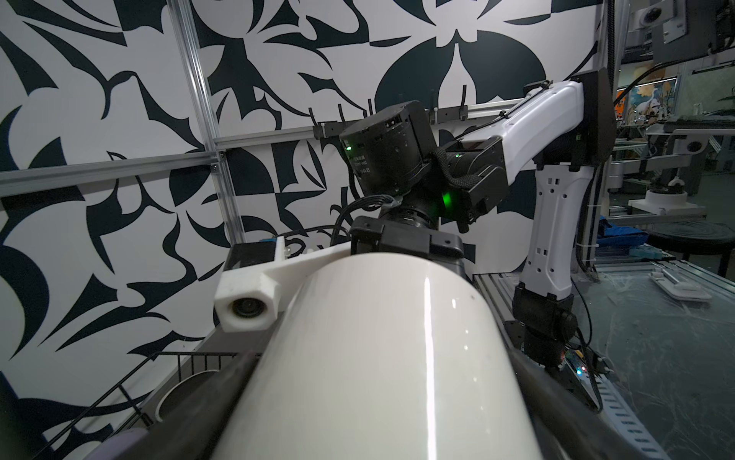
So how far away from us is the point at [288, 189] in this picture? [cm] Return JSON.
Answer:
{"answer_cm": 81.2}
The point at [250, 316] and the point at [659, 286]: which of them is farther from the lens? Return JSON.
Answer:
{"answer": "point at [659, 286]"}
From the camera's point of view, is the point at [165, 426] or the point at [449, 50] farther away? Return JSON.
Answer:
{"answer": "point at [449, 50]"}
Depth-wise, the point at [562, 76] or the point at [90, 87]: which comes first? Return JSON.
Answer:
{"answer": "point at [90, 87]"}
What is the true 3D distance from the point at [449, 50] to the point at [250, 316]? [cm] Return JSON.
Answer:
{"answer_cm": 74.3}
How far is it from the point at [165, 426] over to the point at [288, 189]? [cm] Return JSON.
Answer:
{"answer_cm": 79.6}
